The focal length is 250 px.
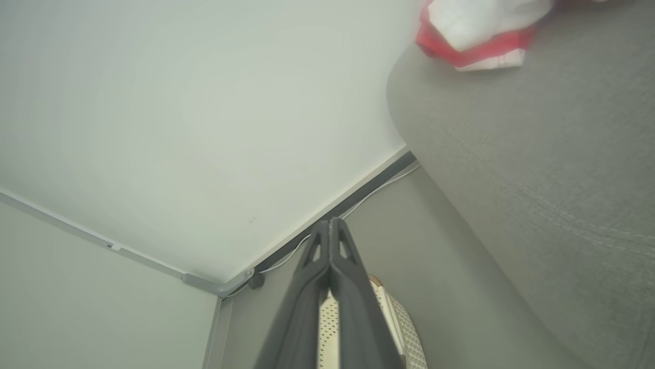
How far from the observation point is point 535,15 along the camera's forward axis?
211 mm

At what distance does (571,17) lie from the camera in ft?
0.672

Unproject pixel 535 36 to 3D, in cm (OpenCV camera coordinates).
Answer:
(18.9, -13.2, 21.9)

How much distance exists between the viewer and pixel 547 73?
0.673ft

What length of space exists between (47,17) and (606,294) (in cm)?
77.9

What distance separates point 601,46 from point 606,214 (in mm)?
132

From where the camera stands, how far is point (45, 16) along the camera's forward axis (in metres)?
0.397

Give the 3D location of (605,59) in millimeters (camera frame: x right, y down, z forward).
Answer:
(203, -90, 171)

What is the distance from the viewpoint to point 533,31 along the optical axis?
21.8 cm

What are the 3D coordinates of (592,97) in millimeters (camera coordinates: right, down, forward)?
(188, -61, 169)

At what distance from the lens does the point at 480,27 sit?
0.231 meters

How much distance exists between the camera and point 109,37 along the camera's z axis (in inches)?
16.90

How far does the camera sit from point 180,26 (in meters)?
0.436

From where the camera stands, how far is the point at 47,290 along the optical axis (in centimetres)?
54.0
